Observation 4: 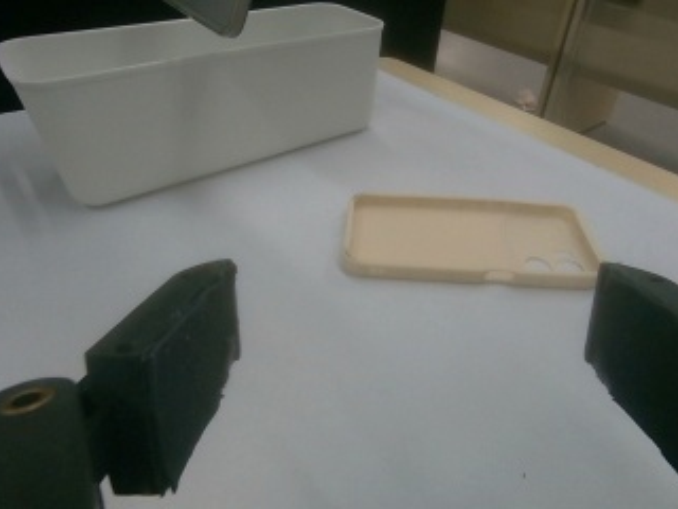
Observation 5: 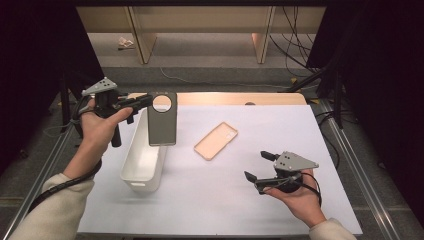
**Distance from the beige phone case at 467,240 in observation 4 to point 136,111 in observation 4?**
237 millimetres

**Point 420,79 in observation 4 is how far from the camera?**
618 millimetres

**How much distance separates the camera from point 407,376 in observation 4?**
231 millimetres

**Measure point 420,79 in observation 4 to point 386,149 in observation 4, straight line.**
258 millimetres

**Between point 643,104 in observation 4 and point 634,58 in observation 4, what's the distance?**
1051 millimetres

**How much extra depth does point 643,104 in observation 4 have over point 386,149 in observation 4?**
1841 millimetres

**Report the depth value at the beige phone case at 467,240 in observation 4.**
312 millimetres

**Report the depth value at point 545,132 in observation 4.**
492 millimetres

